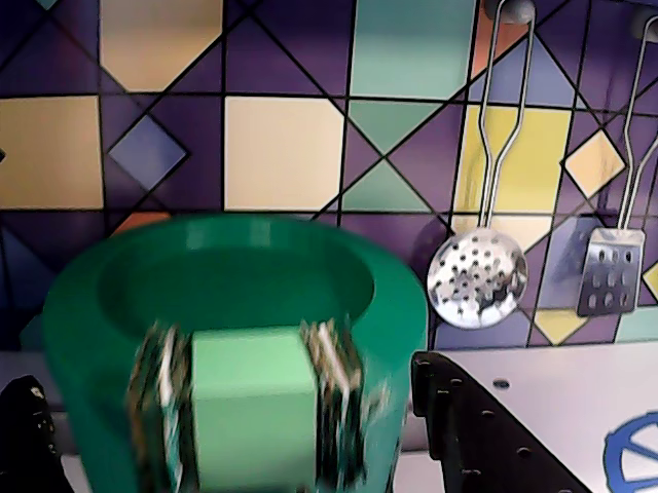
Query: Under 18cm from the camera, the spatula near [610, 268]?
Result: Nope.
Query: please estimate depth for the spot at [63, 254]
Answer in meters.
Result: I'd say 0.328m.
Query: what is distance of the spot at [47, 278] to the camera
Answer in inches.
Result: It's about 13.1in away.
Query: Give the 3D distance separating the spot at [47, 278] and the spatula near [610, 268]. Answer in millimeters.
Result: Roughly 312mm in a straight line.
